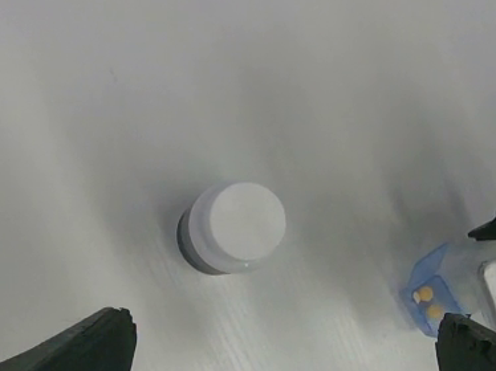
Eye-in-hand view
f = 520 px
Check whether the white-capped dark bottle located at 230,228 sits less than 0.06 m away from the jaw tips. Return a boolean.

False

